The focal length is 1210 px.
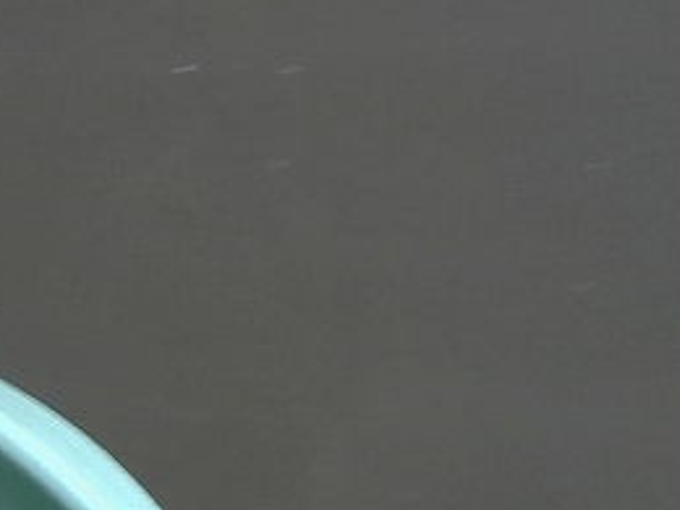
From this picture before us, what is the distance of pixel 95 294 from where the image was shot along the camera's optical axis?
0.288 meters

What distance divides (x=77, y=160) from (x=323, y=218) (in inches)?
2.50

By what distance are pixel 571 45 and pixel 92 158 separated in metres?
0.113

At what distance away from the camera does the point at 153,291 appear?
11.16 inches

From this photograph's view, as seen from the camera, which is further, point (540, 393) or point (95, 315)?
point (95, 315)

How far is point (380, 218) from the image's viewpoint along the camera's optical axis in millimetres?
266

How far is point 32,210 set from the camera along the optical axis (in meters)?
0.291

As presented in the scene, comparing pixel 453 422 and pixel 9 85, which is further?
pixel 9 85

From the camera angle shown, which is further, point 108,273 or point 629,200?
point 108,273

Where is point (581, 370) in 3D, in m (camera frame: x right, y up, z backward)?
(0.048, -0.023, -0.257)

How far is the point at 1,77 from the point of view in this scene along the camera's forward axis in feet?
0.955

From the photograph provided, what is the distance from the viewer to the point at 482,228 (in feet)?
0.854

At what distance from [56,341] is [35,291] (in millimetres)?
13

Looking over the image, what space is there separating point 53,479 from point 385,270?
125mm

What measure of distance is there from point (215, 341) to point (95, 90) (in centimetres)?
6.6

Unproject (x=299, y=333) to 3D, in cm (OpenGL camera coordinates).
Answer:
(-0.9, -1.8, -27.4)

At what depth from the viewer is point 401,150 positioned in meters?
0.264

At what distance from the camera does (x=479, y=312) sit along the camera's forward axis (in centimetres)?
26.2

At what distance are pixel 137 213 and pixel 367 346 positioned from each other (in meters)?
0.063

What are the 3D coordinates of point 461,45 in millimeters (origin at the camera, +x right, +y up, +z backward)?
(25, 44, -258)

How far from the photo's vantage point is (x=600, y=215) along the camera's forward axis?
0.831 feet
